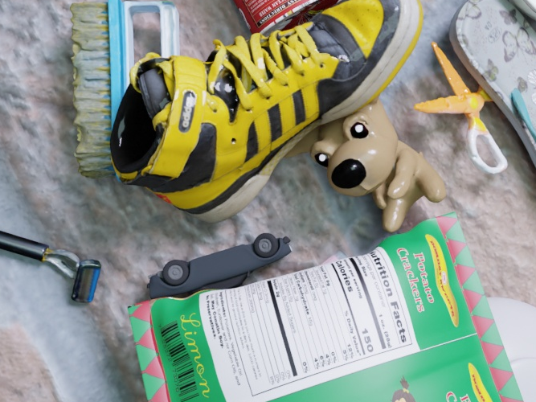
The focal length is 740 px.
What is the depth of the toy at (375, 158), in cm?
57.5
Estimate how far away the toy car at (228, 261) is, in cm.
56.7
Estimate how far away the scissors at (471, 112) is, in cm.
61.9
